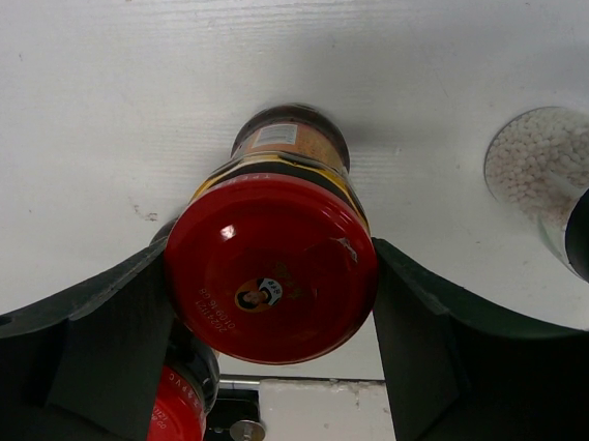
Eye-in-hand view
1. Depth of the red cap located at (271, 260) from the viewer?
Roughly 117 mm.
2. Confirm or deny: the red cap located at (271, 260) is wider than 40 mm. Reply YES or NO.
YES.
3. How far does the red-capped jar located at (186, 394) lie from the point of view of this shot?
Roughly 149 mm.
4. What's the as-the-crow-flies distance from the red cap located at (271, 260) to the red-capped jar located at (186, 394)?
Roughly 71 mm.
